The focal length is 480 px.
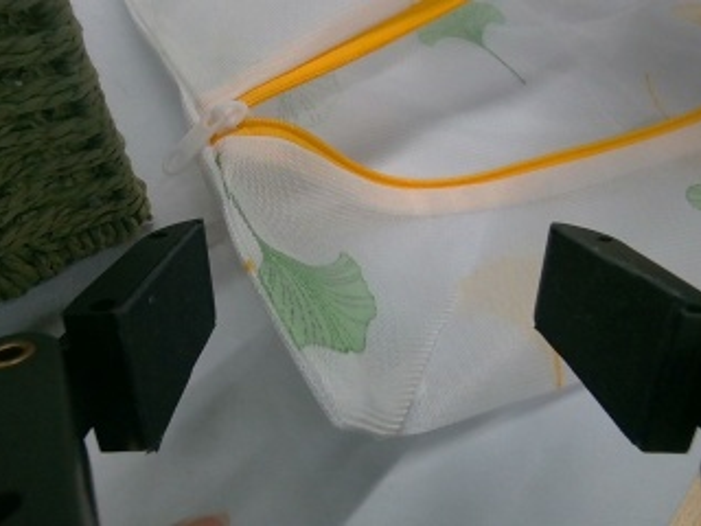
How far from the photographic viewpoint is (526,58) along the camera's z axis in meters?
0.219

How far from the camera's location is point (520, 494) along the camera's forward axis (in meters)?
0.121

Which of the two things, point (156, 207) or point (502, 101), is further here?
point (502, 101)

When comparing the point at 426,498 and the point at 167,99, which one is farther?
the point at 167,99

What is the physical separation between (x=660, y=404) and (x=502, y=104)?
0.499 ft

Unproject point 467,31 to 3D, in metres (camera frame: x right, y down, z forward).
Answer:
(0.055, -0.108, 0.223)

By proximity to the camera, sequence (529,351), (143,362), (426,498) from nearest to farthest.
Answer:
(143,362), (426,498), (529,351)

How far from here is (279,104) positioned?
177mm

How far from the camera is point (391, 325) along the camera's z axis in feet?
0.452

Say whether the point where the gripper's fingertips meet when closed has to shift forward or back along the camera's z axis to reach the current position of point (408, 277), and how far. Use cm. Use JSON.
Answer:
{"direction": "forward", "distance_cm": 3.9}

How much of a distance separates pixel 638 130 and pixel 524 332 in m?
0.120

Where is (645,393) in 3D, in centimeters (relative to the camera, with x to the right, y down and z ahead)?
(4.8, 2.1, 7.7)

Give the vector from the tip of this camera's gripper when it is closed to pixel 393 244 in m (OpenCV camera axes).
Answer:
(0.010, -0.001, 0.045)

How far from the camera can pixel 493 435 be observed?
0.127 meters

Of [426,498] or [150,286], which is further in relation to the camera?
[426,498]

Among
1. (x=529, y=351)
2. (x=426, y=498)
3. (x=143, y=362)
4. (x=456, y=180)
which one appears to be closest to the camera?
(x=143, y=362)

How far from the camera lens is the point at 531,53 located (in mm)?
222

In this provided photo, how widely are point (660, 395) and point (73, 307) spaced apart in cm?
9.1

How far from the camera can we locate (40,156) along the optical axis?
99mm

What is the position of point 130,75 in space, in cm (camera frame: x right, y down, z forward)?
(-8.2, -7.0, 17.6)

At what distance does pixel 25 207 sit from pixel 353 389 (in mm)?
89

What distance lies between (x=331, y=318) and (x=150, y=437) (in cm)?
6.7

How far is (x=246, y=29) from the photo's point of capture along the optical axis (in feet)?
0.647

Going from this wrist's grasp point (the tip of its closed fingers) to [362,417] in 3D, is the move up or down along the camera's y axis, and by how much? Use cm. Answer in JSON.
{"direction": "down", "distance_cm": 4.4}

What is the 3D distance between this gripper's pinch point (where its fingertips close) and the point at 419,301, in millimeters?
43

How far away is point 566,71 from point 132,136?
0.618 ft

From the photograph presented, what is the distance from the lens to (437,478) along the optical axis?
0.119m
